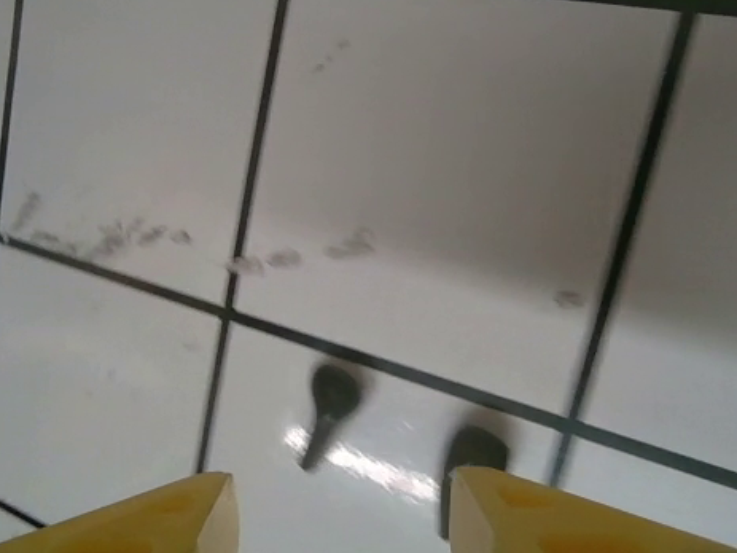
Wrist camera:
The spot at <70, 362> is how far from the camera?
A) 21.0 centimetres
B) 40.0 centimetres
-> A
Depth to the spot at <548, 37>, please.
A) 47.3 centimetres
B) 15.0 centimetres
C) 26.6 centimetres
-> B
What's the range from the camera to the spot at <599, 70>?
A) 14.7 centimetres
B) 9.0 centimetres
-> A
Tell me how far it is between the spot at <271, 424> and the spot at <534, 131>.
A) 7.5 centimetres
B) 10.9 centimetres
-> B
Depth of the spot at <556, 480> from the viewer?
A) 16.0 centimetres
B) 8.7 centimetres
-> A
